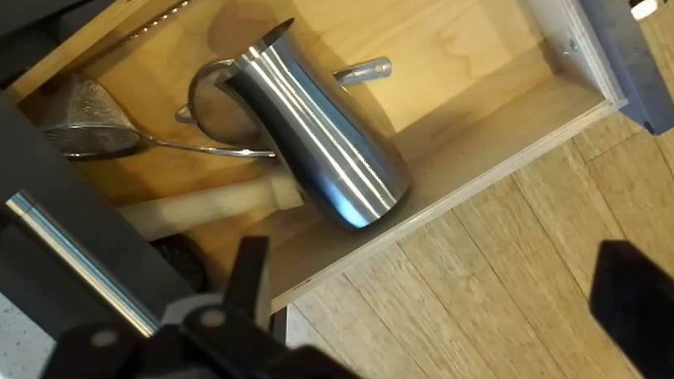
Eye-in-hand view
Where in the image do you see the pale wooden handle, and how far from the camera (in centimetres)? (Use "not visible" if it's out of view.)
column 212, row 204, 52.8 centimetres
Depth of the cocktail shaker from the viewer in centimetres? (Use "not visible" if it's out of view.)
46.3
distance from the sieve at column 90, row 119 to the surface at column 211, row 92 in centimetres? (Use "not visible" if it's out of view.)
10.5
